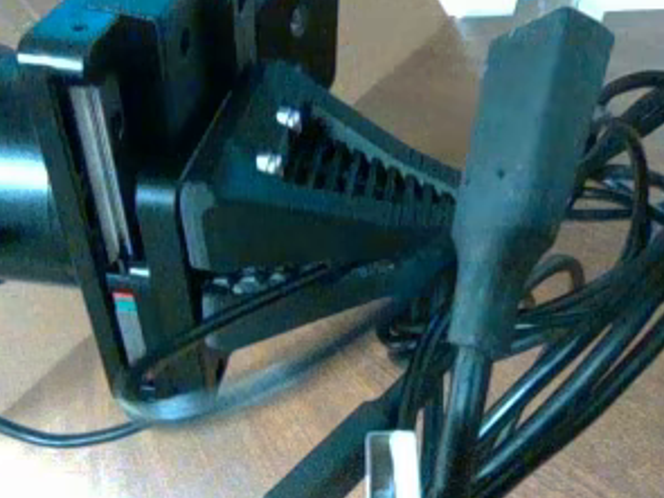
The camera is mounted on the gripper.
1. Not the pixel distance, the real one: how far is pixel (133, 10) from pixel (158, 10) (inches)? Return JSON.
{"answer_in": 0.2}
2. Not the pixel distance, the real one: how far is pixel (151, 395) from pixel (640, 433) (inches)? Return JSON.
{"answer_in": 9.7}
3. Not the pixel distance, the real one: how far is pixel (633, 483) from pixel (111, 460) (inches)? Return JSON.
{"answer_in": 19.0}
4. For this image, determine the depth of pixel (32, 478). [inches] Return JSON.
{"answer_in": 28.9}
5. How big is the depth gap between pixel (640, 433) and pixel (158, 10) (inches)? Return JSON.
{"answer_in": 6.9}
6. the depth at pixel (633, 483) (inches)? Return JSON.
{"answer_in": 12.4}
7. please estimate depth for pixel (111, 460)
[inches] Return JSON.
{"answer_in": 25.9}
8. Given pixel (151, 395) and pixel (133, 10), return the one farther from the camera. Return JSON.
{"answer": "pixel (151, 395)"}
